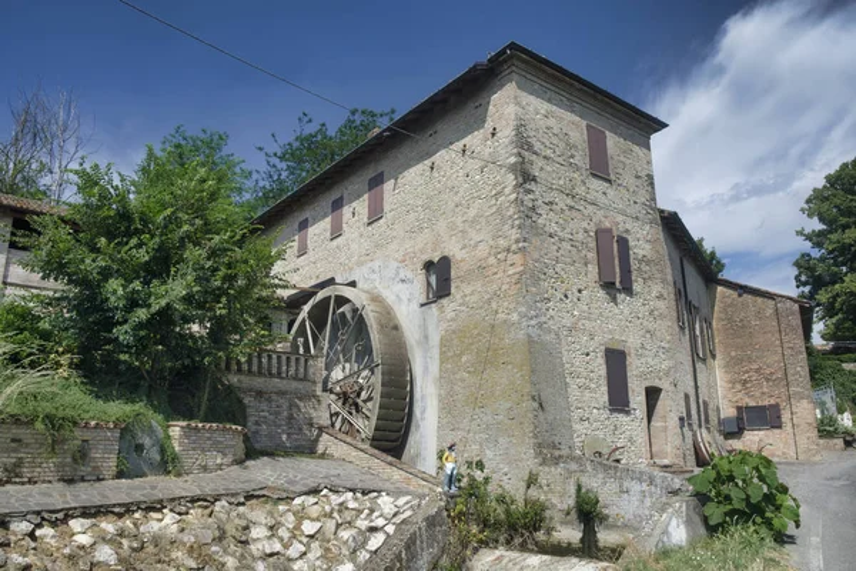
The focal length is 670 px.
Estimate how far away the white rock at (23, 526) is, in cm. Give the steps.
Opposite edges: (8, 527), (34, 527)
Physical span ~ 25.0 cm
Apparent span = 34 - 8 = 26 px
Depth = focal length * physical span / apparent span = 670 * 25.0 / 26 = 644.2 cm
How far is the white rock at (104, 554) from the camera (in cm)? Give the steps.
Opposite edges: (93, 555), (117, 555)
Physical span ~ 23.7 cm
Apparent span = 117 - 93 = 24 px
Depth = focal length * physical span / apparent span = 670 * 23.7 / 24 = 661.6 cm
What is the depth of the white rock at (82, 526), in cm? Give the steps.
Opposite edges: (68, 525), (93, 522)
Physical span ~ 25.5 cm
Apparent span = sqrt((93 - 68)**2 + (525 - 522)**2) = 25 px
Depth = focal length * physical span / apparent span = 670 * 25.5 / 25 = 683.4 cm
